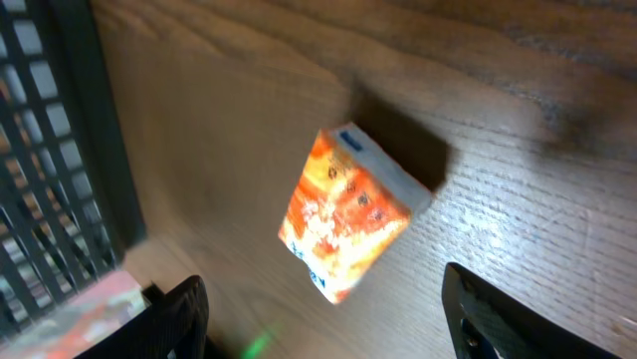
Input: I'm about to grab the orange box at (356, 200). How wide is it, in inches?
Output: roughly 1.8 in
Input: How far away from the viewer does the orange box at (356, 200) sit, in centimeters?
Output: roughly 12.3 cm
